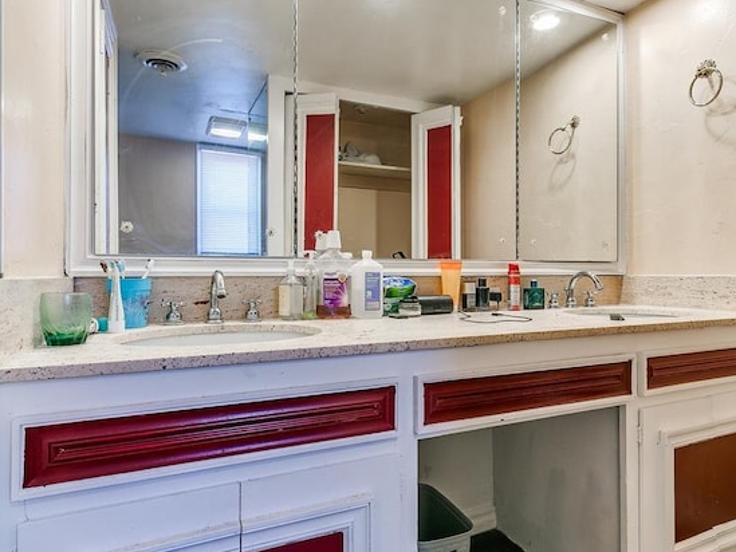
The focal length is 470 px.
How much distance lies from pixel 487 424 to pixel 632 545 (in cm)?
61

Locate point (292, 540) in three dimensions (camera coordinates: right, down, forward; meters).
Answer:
(-0.13, 0.47, 0.87)

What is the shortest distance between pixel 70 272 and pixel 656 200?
2.05 m

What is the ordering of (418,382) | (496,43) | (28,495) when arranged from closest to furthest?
(28,495) → (418,382) → (496,43)

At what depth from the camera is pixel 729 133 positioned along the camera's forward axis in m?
1.59

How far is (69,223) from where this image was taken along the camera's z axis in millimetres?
1233

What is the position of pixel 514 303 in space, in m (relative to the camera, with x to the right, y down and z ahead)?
(0.54, 0.10, 1.73)

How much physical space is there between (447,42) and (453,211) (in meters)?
0.64

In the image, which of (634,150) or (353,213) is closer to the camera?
(353,213)

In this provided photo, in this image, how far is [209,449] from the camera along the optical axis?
809 mm

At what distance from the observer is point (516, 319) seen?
1.41 metres

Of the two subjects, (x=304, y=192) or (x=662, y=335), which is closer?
(x=662, y=335)

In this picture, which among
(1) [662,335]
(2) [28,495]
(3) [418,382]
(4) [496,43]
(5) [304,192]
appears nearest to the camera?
(2) [28,495]

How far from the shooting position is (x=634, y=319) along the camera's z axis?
1.58 m

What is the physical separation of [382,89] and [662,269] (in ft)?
4.30

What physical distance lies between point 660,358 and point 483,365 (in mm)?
597

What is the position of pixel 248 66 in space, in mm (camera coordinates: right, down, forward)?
(-363, -642, 1444)

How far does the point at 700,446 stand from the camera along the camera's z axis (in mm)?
1349

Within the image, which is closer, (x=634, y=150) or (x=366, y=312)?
(x=366, y=312)

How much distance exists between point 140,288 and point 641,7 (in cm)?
221

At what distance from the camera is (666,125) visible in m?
1.82

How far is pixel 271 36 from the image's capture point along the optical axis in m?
1.48

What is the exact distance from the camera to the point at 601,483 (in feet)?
4.33
